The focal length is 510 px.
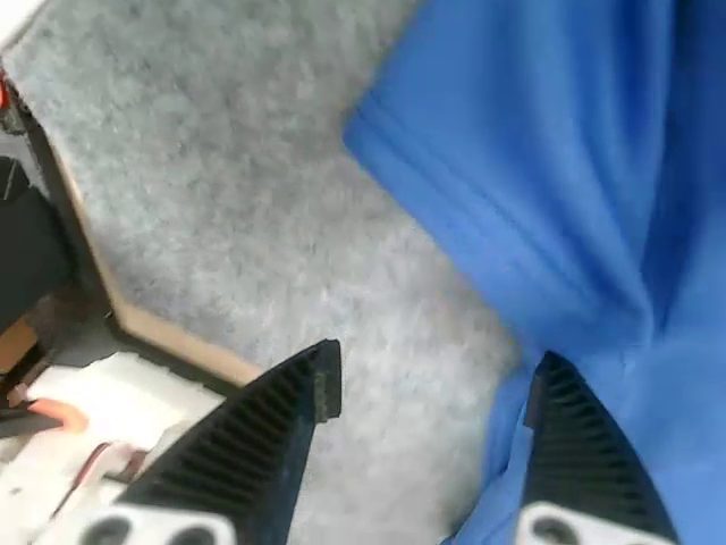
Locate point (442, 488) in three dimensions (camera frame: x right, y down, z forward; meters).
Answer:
(0.033, 0.100, 0.239)

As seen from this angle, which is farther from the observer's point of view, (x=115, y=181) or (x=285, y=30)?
(x=115, y=181)

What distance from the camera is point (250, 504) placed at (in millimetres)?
83

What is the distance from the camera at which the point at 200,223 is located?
16.8cm

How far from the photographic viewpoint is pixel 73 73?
0.14 m

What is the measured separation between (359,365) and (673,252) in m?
0.11

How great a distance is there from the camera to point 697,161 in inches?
4.91

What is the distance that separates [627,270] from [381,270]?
0.07m

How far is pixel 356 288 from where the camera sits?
0.17m

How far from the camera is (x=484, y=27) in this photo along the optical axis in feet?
0.39

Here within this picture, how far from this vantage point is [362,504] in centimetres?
25.6

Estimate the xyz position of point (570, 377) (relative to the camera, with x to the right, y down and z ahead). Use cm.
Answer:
(4.5, 2.4, 11.6)

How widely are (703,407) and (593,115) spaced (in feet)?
0.37

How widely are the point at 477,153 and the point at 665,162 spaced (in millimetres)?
46

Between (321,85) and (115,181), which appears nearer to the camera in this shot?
(321,85)

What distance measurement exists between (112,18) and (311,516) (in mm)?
239

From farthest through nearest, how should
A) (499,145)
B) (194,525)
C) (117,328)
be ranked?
(117,328)
(499,145)
(194,525)

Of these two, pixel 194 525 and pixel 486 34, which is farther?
pixel 486 34

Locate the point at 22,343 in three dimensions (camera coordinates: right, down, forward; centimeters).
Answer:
(-14.1, 2.8, 20.5)

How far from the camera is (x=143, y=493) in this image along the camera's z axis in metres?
0.08

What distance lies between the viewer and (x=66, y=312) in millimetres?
200

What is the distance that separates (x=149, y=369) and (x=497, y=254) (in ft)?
0.48

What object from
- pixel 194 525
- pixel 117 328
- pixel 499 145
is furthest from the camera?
pixel 117 328
